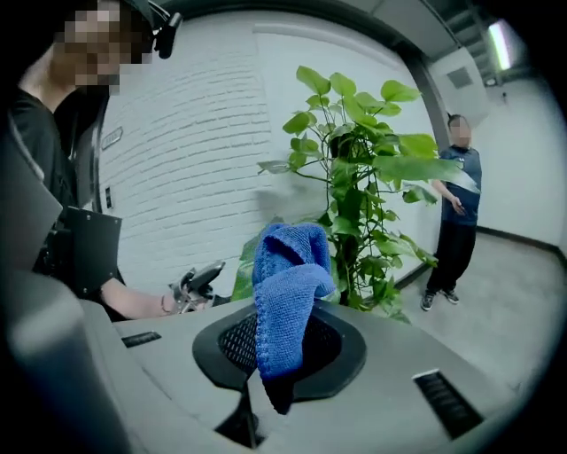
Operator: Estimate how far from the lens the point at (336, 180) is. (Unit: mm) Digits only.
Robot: 308
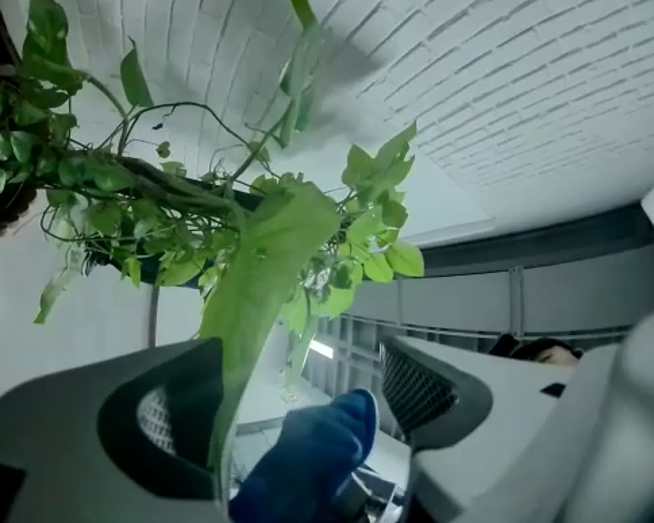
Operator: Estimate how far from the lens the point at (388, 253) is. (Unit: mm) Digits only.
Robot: 746
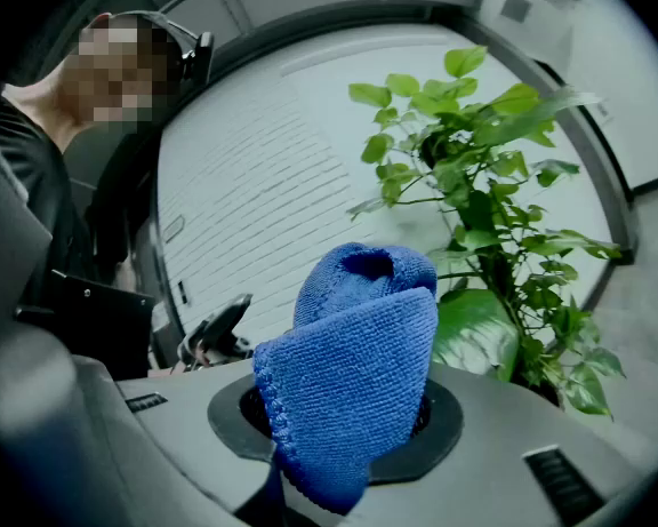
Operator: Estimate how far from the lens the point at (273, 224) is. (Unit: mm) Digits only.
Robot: 879
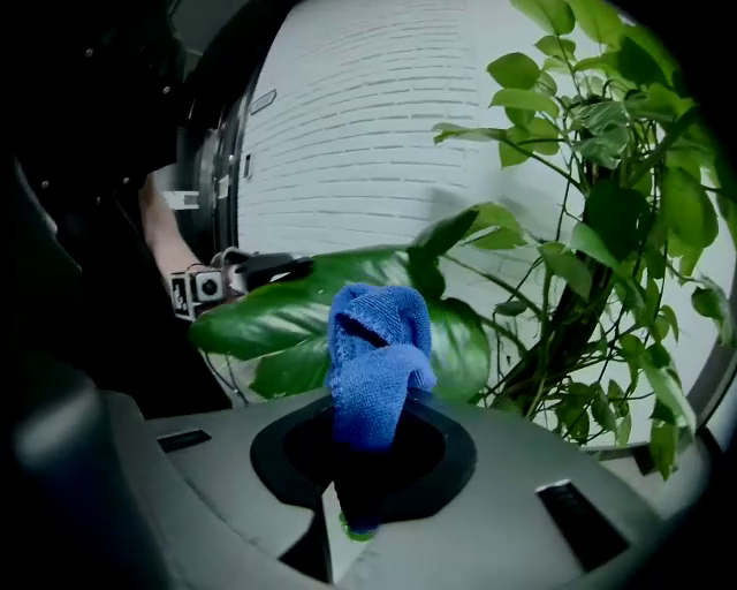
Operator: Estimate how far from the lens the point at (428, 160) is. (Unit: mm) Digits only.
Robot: 506
